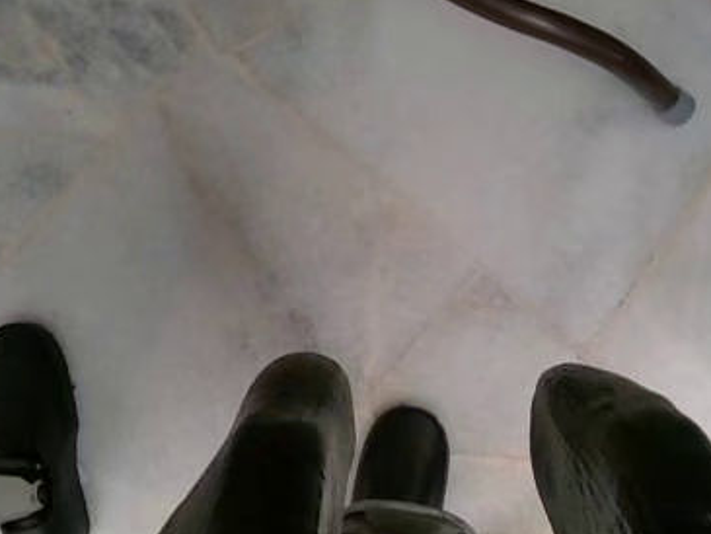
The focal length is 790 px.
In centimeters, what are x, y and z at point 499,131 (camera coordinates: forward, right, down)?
(66.4, 12.0, -11.2)

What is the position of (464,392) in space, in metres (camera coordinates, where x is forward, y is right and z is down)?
(0.644, 0.090, 0.104)

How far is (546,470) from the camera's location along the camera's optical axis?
0.109m

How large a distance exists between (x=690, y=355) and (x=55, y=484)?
0.524 m

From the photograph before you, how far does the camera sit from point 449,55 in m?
0.673

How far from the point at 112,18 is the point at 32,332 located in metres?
0.276

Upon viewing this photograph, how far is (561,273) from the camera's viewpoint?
2.130 ft

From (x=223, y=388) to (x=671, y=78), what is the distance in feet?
1.491

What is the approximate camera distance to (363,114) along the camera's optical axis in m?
0.672

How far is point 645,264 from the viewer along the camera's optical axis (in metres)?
0.646

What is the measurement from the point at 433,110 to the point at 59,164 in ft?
1.054

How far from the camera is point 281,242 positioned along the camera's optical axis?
26.19 inches

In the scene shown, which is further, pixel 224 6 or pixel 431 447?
pixel 224 6

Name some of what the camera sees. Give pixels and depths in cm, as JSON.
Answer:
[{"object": "curved table leg", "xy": [523, 6], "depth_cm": 54.6}]

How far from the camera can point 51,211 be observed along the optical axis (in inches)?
26.71

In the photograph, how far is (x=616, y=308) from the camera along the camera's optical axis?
0.644 meters
